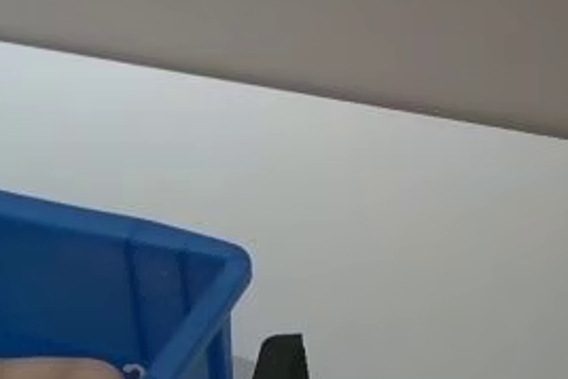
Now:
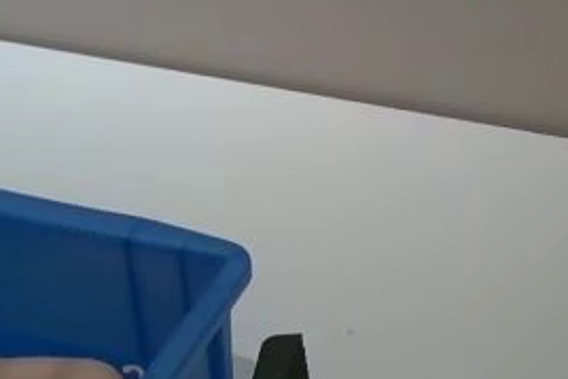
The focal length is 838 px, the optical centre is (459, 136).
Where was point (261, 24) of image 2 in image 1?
[260, 25]
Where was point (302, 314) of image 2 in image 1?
[301, 314]
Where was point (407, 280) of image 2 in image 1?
[407, 281]
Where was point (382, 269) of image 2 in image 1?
[381, 270]
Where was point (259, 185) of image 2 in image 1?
[258, 186]
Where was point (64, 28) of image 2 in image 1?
[63, 29]
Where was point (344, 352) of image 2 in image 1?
[344, 353]
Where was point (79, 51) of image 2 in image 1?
[78, 52]
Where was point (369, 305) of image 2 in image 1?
[369, 306]
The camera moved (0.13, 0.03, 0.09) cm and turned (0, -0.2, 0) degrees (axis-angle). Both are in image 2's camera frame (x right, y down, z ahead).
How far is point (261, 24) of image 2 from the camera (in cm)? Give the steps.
Same point in image 1: (260, 25)
Lens distortion: small
Corrected for the turn = (260, 25) rotated by (0, 0.2, 0) degrees = (263, 25)
Shift in x = 263 − 261 = 2 px, too small to triangulate
Estimated depth ≈ 57.5 cm
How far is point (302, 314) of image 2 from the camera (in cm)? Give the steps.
Same point in image 1: (301, 314)
Lens distortion: small
Corrected for the turn = (301, 314) rotated by (0, 0.2, 0) degrees = (304, 314)
Shift in x = 304 − 302 = 2 px, too small to triangulate
Estimated depth ≈ 40.4 cm
